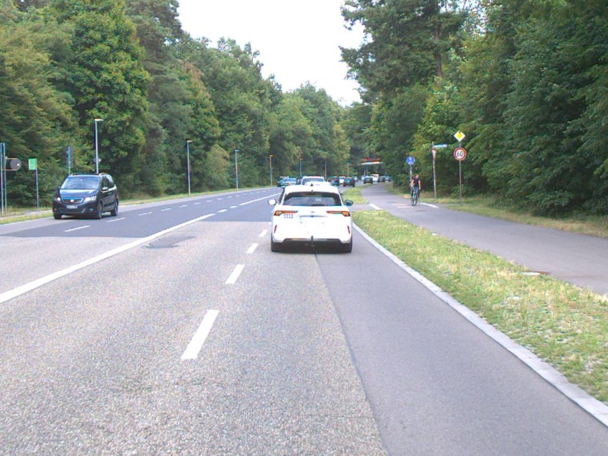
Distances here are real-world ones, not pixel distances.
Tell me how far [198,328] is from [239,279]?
4828 millimetres

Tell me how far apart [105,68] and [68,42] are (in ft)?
14.5

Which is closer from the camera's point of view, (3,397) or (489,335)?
(3,397)

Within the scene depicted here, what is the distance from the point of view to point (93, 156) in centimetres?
6741

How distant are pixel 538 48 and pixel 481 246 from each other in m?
14.6

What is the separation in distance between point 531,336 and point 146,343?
12.4 ft

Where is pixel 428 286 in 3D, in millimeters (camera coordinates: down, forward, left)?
(816, 13934, -1837)

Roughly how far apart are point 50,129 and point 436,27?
29.2m

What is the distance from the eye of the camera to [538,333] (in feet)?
31.2

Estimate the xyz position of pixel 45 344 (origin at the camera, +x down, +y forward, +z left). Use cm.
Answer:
(103, 865, 242)

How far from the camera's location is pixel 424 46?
69.1 meters

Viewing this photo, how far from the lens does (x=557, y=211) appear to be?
3393cm

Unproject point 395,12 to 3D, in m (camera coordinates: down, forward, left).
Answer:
(-14.58, 65.42, -6.50)

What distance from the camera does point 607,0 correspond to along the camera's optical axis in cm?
2517

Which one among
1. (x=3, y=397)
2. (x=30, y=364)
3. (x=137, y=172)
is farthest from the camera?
(x=137, y=172)

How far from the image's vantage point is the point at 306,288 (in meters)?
13.3

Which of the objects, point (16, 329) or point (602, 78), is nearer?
point (16, 329)

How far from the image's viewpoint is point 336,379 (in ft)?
23.9

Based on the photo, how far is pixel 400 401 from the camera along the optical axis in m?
6.57

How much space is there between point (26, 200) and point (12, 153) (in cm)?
285

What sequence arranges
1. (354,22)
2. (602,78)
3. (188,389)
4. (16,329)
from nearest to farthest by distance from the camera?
(188,389), (16,329), (602,78), (354,22)

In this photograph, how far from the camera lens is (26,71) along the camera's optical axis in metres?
54.7

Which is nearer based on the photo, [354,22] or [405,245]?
[405,245]
